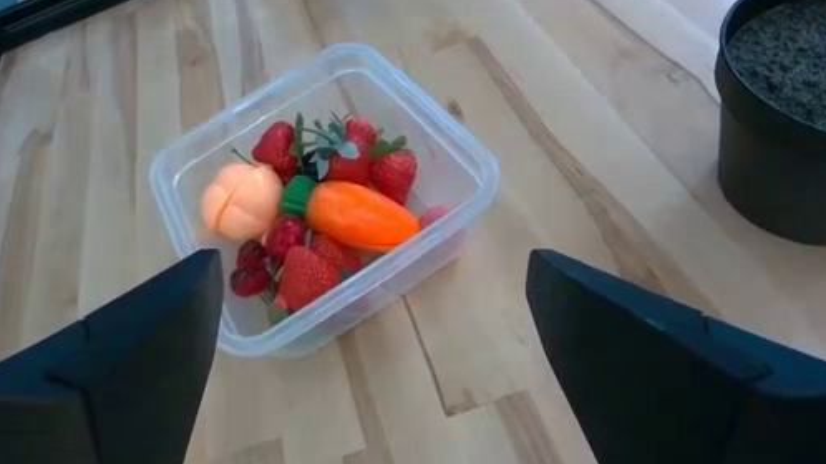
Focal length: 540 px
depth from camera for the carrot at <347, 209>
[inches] 12.6 inches
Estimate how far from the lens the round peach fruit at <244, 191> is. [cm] 34.2 centimeters
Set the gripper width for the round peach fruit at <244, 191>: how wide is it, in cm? 5.0 centimeters
